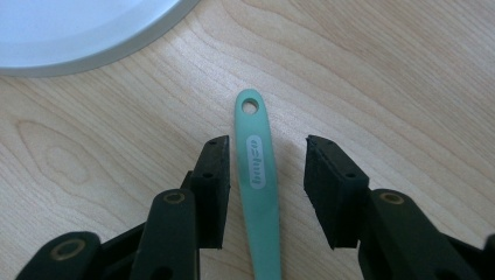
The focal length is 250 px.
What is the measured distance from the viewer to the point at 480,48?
13.1 centimetres

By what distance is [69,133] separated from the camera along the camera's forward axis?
12.4 centimetres

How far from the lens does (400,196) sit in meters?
0.068

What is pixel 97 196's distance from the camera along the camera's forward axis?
123 mm

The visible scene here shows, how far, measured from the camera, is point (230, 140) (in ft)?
0.415

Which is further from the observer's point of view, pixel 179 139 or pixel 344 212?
pixel 179 139

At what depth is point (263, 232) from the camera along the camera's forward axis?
118 millimetres

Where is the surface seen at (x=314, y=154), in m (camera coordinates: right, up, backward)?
(0.023, -0.005, -0.088)

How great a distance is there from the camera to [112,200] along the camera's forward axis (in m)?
0.123

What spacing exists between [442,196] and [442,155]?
0.068 ft

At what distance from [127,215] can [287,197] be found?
0.079 metres

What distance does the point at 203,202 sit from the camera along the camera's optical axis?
0.238ft

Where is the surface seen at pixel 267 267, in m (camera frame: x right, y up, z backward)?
(0.010, -0.060, -0.117)

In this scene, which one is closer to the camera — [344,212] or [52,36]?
[344,212]

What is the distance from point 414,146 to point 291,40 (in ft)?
0.270

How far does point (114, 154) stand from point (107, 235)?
39 mm

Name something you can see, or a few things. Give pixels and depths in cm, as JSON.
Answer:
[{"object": "teal handle", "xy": [257, 175], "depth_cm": 11.9}]
